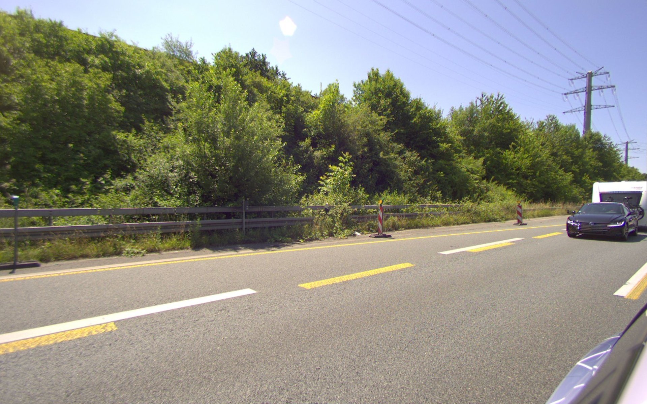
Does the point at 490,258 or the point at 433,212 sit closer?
the point at 490,258

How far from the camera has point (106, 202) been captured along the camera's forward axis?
9323 mm

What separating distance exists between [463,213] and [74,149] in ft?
66.5

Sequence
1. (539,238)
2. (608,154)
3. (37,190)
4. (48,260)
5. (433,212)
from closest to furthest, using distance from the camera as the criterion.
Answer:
(48,260)
(37,190)
(539,238)
(433,212)
(608,154)

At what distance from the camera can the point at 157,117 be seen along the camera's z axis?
16.3m

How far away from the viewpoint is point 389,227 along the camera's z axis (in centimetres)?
1593

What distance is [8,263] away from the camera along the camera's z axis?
24.2ft

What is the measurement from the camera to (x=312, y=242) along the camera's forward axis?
11.4 m

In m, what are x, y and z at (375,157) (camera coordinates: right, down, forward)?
(3.72, -2.61, 22.00)

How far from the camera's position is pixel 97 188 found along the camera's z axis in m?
11.4

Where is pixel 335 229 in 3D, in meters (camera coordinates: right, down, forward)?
(0.65, 1.22, 13.42)

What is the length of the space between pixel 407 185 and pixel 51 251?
19.4 meters

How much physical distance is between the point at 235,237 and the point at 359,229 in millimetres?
5669

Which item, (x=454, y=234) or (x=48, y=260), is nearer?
(x=48, y=260)

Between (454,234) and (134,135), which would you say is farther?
(454,234)

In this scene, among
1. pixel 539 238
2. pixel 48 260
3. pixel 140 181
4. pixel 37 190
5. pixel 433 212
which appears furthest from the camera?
pixel 433 212

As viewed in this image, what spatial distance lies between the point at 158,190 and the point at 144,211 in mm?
1269

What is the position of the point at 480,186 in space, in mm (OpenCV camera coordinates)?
(14619, -1006, 30411)

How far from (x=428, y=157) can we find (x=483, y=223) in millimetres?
8737

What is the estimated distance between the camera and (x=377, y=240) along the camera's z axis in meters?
11.8

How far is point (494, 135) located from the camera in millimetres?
43013

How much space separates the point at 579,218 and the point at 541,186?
100ft

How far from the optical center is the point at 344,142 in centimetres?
2036
